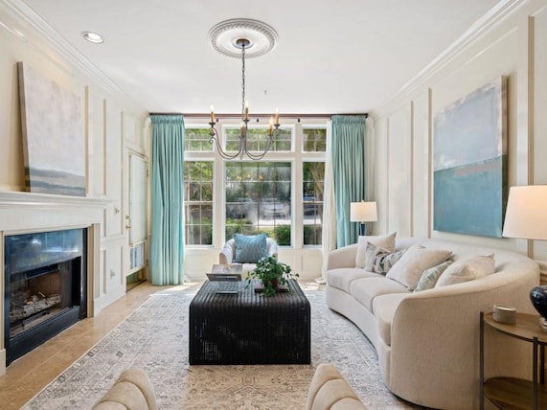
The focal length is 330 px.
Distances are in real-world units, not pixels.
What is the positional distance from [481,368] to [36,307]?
3.50 m

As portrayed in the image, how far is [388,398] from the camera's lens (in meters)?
2.15

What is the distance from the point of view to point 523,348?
2048 millimetres

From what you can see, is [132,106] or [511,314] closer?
[511,314]

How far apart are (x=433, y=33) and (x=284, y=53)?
4.39 ft

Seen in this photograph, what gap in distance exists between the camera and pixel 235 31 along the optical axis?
2.81 metres

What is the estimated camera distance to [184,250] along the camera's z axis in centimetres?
541

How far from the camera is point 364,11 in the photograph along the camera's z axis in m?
2.59

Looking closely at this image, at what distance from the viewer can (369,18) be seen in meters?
2.70

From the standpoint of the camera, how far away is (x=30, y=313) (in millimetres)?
2832

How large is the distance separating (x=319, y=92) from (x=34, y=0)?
3.13 meters

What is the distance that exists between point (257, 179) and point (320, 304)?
96.7 inches

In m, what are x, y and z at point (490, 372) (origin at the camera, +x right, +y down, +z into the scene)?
(1.30, 1.01, 2.02)

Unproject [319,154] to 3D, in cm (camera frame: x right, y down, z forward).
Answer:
(79, -87, 569)

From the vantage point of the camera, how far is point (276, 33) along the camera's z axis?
287 cm

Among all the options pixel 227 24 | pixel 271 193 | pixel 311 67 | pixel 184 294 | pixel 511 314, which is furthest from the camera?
pixel 271 193

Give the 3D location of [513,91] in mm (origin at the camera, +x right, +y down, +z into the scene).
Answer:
(1853, -876, 2590)

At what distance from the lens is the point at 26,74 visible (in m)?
2.65

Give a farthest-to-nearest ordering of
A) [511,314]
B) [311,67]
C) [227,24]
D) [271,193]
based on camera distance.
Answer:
1. [271,193]
2. [311,67]
3. [227,24]
4. [511,314]

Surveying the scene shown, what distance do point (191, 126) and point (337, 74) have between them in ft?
9.10

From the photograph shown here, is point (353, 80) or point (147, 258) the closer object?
point (353, 80)

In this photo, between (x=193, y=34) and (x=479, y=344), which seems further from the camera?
(x=193, y=34)

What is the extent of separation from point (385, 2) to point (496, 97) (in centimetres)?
118
